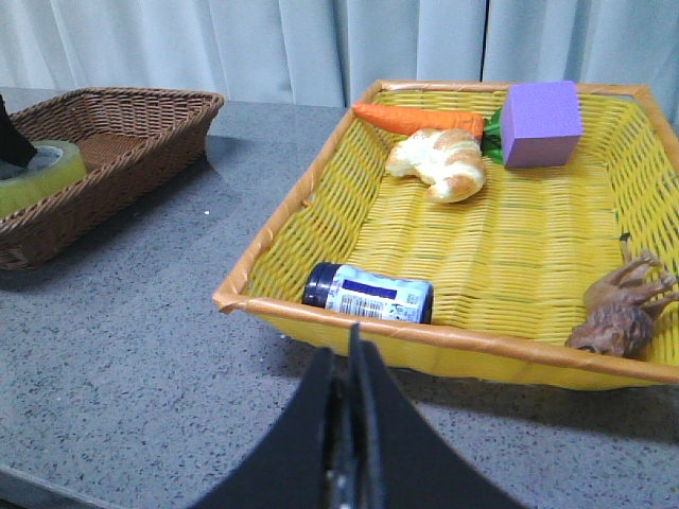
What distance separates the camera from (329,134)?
694mm

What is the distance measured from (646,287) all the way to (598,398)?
7.0 cm

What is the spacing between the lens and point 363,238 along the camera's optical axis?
45.9cm

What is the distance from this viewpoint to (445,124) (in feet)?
1.728

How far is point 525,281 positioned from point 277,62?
1.778ft

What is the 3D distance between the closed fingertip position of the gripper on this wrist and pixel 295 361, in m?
0.241

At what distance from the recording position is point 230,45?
0.792 metres

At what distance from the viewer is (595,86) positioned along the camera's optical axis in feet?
1.777

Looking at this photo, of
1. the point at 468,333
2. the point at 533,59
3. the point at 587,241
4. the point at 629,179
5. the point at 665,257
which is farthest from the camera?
the point at 533,59

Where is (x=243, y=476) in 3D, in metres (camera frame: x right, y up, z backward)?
(-0.012, -0.030, -0.068)

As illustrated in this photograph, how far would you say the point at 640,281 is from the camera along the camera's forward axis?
333 mm

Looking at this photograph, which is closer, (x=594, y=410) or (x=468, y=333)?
(x=468, y=333)

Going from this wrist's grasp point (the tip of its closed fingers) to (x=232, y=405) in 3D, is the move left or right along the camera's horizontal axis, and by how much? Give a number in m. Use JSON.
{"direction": "left", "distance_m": 0.067}

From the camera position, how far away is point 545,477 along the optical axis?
0.893ft

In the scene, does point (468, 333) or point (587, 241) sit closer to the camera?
point (468, 333)

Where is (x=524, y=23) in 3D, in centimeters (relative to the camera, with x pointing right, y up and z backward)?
(23.2, 26.9, -64.8)

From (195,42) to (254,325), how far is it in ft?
1.945

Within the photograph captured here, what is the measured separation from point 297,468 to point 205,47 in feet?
2.752

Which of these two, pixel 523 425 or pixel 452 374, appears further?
pixel 452 374

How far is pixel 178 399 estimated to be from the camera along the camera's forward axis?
330 millimetres

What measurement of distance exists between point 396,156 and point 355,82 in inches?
11.31

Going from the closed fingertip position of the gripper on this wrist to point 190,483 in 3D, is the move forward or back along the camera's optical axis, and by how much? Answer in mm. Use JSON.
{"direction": "forward", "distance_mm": 165}

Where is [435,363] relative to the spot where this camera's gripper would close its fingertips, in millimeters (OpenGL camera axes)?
(55, -38, -188)

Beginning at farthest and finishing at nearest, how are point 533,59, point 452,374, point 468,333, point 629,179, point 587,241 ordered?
1. point 533,59
2. point 629,179
3. point 587,241
4. point 452,374
5. point 468,333

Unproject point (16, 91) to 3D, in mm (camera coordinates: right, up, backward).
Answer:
(-577, 272, -952)

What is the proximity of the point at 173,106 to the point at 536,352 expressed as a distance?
1.800 feet

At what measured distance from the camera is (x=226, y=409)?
0.321m
